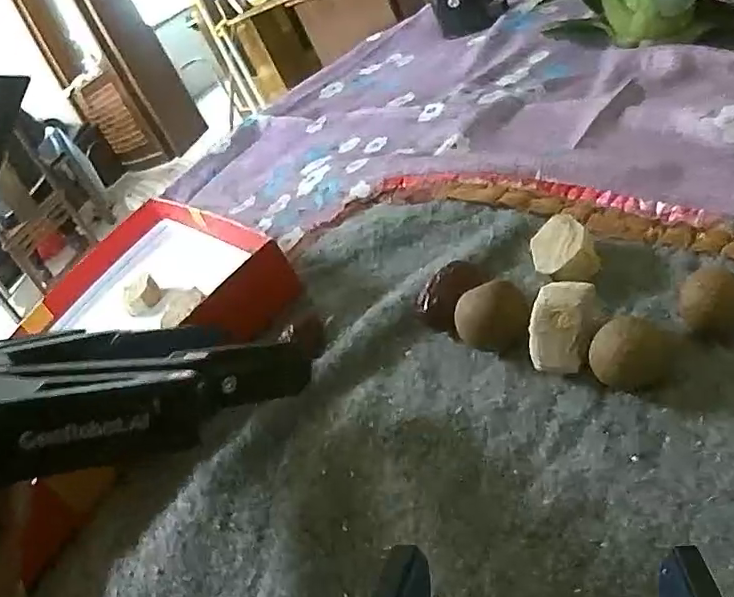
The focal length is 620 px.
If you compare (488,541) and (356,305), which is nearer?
(488,541)

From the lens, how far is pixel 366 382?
0.23 meters

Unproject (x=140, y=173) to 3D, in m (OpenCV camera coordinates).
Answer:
(-1.576, -0.881, 3.987)

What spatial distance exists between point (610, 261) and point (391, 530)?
0.12m

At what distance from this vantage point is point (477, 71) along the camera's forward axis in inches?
17.39

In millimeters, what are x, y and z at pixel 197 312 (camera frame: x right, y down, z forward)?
(-74, 4, 262)

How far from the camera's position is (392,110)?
444mm

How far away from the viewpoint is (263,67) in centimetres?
223.1

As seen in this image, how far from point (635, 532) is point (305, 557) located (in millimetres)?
100

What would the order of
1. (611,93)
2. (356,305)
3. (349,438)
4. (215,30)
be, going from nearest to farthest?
(349,438) → (356,305) → (611,93) → (215,30)

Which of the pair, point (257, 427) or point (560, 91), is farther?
point (560, 91)

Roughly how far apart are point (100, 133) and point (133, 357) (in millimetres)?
4662

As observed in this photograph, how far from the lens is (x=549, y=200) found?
0.25m

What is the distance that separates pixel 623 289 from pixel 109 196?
4.20 meters

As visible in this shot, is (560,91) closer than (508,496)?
No

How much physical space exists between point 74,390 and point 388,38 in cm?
56.1

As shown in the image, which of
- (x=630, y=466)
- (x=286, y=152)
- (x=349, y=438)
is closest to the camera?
(x=630, y=466)

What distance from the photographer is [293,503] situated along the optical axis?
197 mm

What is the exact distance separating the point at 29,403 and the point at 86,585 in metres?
0.13

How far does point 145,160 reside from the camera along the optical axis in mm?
4036

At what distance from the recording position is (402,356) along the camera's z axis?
0.23m

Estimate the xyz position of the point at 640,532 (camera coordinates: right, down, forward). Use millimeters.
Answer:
(67, 58, 135)

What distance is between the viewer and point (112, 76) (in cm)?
361.5
